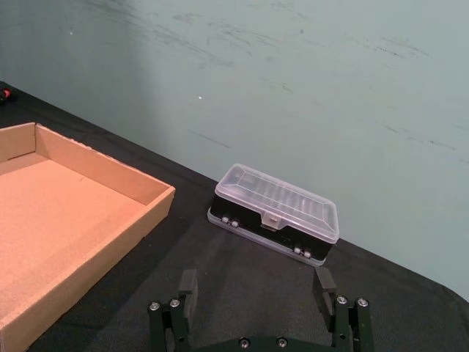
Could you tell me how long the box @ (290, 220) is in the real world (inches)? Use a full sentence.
Taking its longest dimension, the box @ (290, 220) measures about 6.0 in.
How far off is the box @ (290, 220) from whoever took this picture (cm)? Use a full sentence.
In this image, the depth of the box @ (290, 220) is roughly 33.3 cm.
